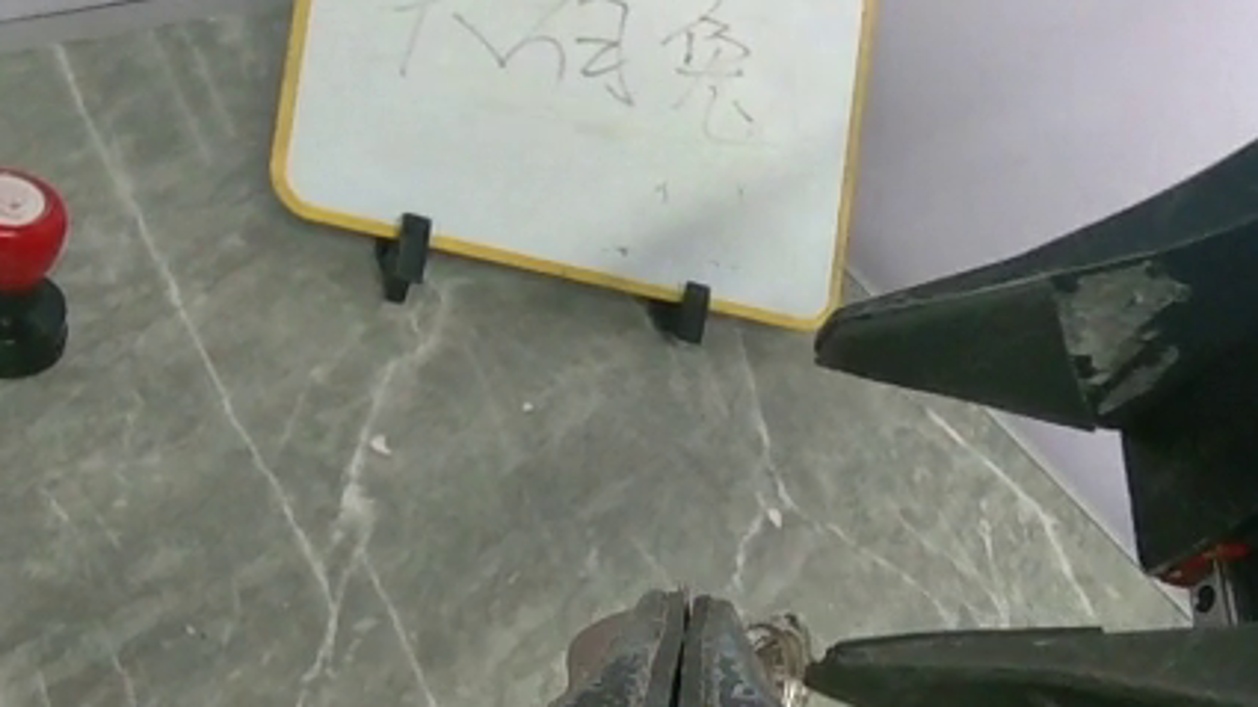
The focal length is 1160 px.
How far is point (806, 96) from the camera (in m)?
0.637
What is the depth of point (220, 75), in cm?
57.3
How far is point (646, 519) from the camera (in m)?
0.542
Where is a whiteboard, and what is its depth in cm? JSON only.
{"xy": [555, 57], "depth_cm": 56.8}
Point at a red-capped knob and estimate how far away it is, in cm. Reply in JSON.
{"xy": [4, 214], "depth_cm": 38.6}
